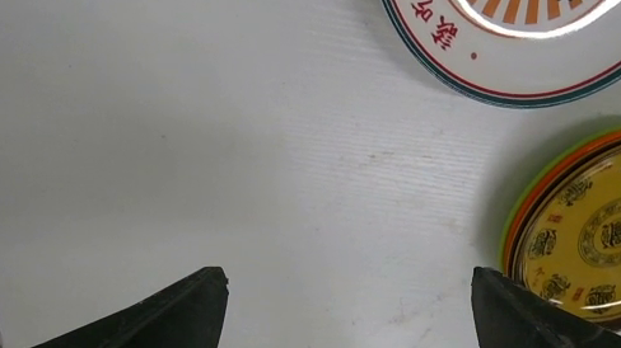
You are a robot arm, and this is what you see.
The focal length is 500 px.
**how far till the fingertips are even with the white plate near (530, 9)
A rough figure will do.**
Approx. 15 cm.

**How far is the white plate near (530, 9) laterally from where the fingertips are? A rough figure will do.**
Right: 9 cm.

